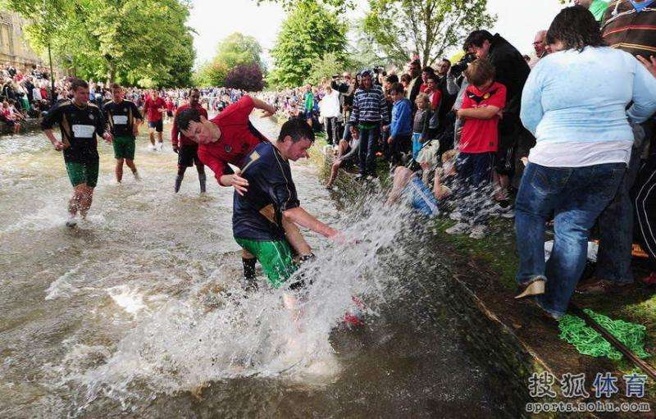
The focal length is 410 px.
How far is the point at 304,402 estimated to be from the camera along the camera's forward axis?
278cm

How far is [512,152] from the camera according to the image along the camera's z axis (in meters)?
5.39

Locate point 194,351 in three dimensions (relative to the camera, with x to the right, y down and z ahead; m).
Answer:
(-1.06, 1.13, 3.25)

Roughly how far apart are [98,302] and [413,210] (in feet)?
12.6

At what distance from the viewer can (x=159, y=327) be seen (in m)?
3.59

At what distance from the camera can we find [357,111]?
843 centimetres

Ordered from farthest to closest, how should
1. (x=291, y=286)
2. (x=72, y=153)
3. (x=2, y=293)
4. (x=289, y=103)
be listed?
(x=289, y=103) → (x=72, y=153) → (x=2, y=293) → (x=291, y=286)

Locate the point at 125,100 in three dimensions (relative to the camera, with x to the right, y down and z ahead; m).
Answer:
(-4.32, -2.32, 8.72)

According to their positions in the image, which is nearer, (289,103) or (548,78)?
(548,78)

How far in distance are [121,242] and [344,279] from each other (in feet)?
11.5

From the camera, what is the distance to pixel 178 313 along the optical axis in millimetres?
3881

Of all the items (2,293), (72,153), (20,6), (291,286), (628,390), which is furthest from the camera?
(20,6)

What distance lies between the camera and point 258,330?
3414 millimetres

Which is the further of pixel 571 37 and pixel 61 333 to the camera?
pixel 61 333

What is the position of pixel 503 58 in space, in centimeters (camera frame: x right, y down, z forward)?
(208, -179, 485)

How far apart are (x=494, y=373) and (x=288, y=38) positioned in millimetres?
50681

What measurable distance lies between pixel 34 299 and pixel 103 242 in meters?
1.68

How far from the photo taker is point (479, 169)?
497 centimetres

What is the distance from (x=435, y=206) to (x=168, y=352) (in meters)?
3.63

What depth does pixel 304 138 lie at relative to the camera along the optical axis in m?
3.04

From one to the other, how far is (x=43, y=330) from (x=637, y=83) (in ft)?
15.9

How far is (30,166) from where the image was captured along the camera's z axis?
33.4 feet

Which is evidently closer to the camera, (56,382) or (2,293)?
(56,382)
